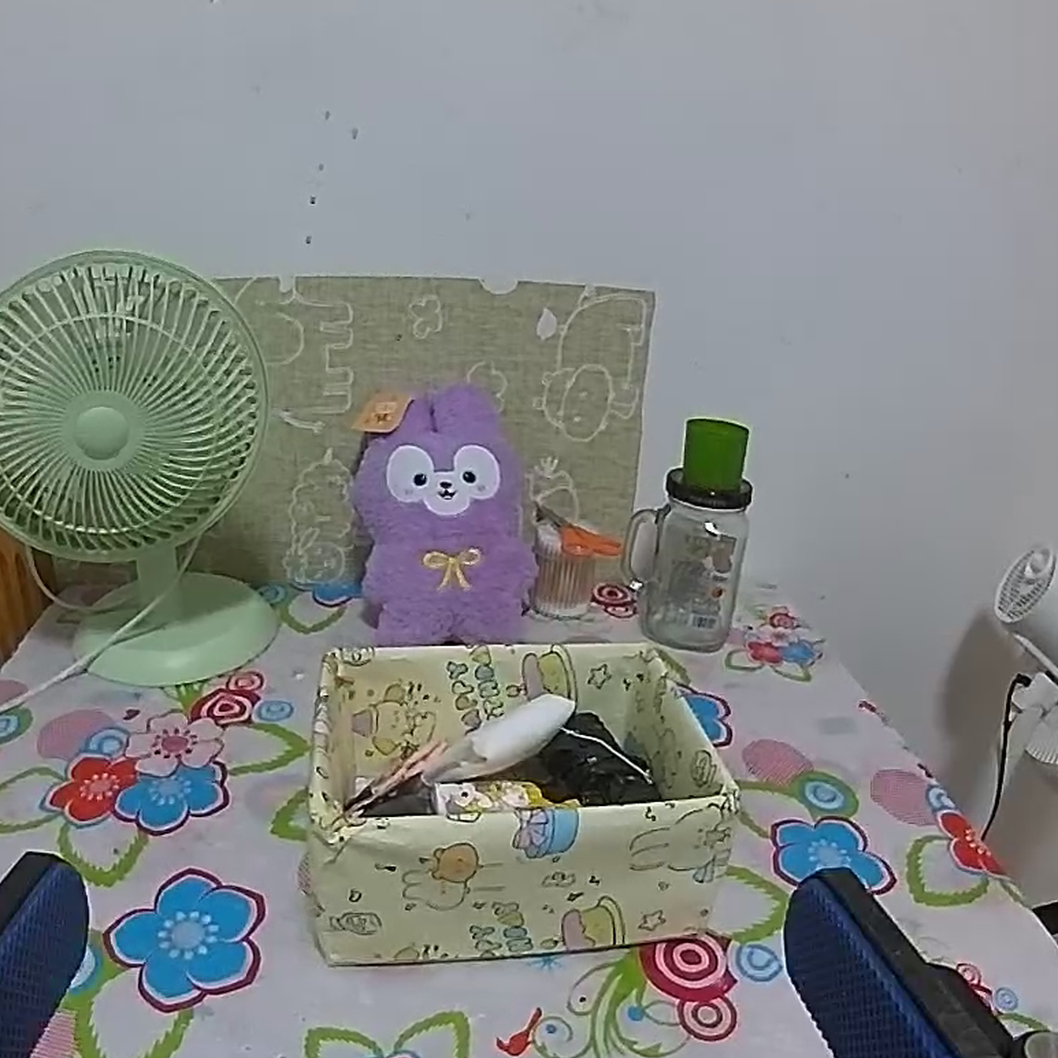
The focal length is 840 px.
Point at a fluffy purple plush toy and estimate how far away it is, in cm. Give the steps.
Pixel: (444, 527)
Edge pixels: (363, 525), (526, 507)
Size in the image = √((526 − 363)² + (525 − 507)²) = 164 px
Actual size ≈ 13.5 cm
Depth = focal length × actual size / size in the image = 840 × 13.5 / 164 = 69.1 cm
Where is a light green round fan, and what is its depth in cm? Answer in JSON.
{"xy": [111, 438], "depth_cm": 49.4}
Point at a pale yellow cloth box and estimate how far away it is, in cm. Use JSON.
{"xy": [519, 828], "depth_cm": 35.2}
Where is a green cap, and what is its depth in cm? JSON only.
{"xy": [715, 456], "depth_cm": 63.2}
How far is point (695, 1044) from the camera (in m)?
0.35
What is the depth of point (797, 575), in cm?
82.7
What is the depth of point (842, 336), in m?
0.71
